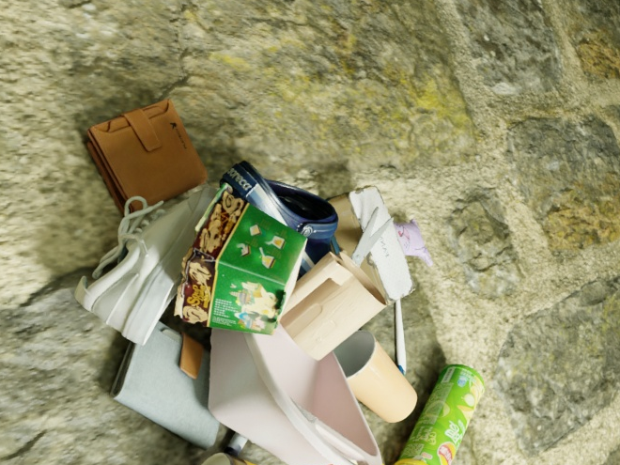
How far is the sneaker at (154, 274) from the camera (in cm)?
91.1
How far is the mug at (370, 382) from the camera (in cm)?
114.0
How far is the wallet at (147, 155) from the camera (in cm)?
96.9
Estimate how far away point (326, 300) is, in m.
0.948
